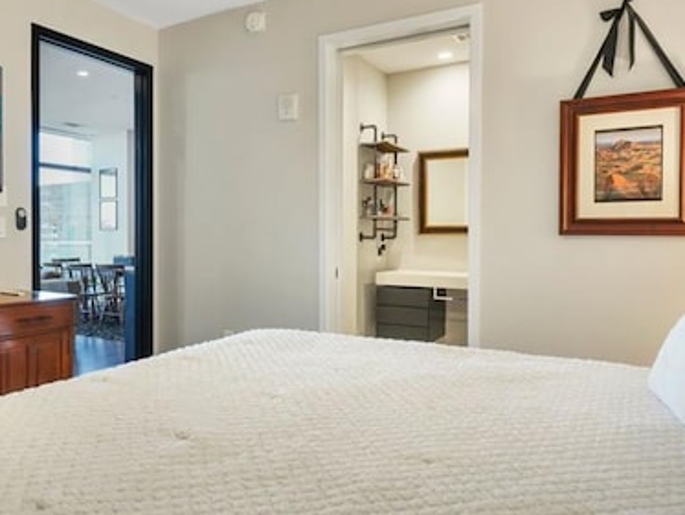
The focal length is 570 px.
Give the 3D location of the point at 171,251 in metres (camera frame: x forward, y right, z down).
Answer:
(4.00, -1.24, -0.05)

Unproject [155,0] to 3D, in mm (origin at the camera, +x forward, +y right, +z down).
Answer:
(3519, -1215, -1662)

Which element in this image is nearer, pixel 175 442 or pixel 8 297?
pixel 175 442

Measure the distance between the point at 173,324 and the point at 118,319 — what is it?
307 cm

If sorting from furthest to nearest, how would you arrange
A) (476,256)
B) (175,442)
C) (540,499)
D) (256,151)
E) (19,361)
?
(256,151), (476,256), (19,361), (175,442), (540,499)

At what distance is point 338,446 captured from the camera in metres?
1.11

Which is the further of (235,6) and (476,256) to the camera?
(235,6)

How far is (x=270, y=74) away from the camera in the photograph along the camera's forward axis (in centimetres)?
362

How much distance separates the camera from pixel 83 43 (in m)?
3.40

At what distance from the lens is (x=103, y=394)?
136 centimetres

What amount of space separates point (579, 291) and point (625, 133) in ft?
2.48

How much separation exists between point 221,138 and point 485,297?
1.97 meters

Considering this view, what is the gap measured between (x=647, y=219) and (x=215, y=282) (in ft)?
8.15

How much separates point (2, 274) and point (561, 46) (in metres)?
3.12

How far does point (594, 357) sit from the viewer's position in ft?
9.66

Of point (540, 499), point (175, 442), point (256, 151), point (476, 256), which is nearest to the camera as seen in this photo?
point (540, 499)

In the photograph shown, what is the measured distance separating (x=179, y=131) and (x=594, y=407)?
330cm

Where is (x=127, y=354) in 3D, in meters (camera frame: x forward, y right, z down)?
(4.25, -1.65, 0.74)

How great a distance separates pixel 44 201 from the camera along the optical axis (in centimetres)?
776

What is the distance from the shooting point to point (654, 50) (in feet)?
9.02

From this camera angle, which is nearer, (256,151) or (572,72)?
(572,72)

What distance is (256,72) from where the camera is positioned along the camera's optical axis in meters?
3.66

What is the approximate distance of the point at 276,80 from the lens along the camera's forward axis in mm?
3600
